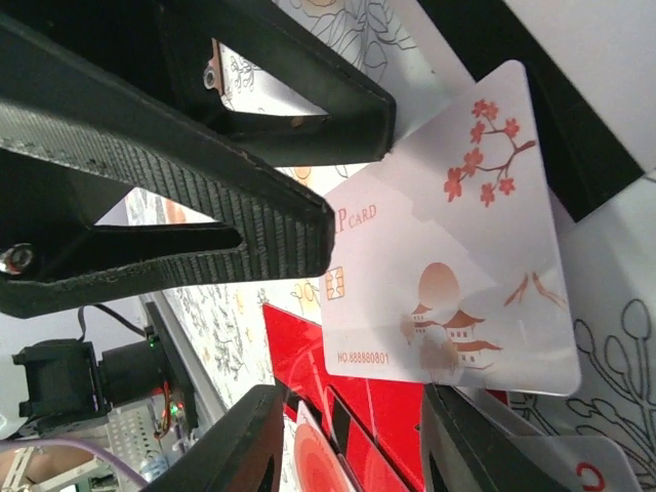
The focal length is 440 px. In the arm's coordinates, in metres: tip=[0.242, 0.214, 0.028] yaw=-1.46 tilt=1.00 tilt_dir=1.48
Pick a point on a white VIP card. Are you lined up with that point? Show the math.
White VIP card: at (444, 292)
Where the gripper would land, going straight down: (408, 386)
Gap right in the image: about 0.008 m
Gap up in the image: about 0.025 m
Image right, in the arm's axes = (cos(yaw), sin(yaw)) = (cos(-1.46), sin(-1.46)) = (0.111, -0.994)
Image up, in the arm's axes = (-sin(yaw), cos(yaw)) = (0.994, 0.111)
Move = gap right * image right + gap up * image up = 0.008 * (0.111, -0.994) + 0.025 * (0.994, 0.111) = (0.026, -0.005) m
Goal = tip + move = (0.242, 0.214) + (0.026, -0.005) = (0.268, 0.209) m
Length of the move = sqrt(0.026^2 + (-0.005)^2) = 0.026 m
Lined up (within 0.02 m)? 0.026 >= 0.02, so no
